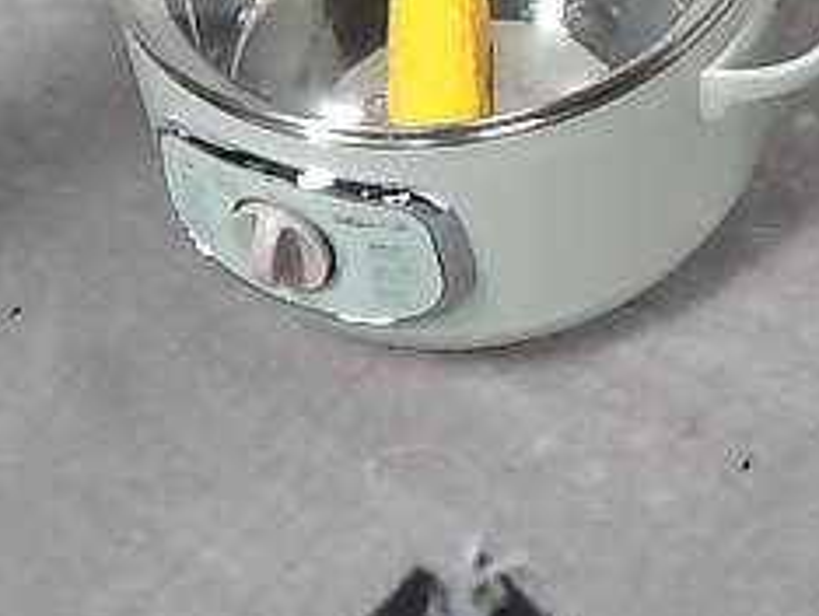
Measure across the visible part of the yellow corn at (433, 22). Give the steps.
Actual span ≈ 3.8 cm
Edge pixels: (390, 22), (488, 22)
Span in pixels = 488 - 390 = 98 px
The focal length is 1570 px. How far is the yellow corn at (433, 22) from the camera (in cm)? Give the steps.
Depth = focal length · actual span / span in pixels = 1570 · 3.8 / 98 = 60.9 cm
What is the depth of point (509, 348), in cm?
60.8
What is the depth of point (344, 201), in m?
0.51
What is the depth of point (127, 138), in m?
0.69
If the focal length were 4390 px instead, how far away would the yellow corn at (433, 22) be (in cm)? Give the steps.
Depth = focal length · actual span / span in pixels = 4390 · 3.8 / 98 = 170.2 cm
